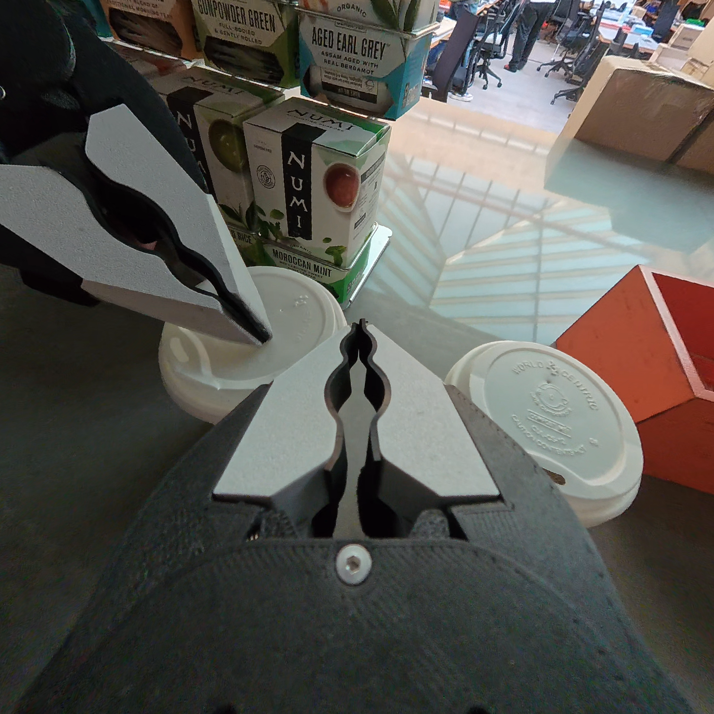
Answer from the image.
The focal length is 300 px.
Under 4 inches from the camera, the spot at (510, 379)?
No.

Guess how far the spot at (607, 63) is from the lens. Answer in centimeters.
66.5 centimeters.

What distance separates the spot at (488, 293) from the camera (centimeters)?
35.7 centimeters.

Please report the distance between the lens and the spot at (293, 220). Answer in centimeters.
24.5 centimeters.

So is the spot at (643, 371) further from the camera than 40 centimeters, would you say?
No.

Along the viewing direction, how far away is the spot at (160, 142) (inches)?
Around 4.6 inches.

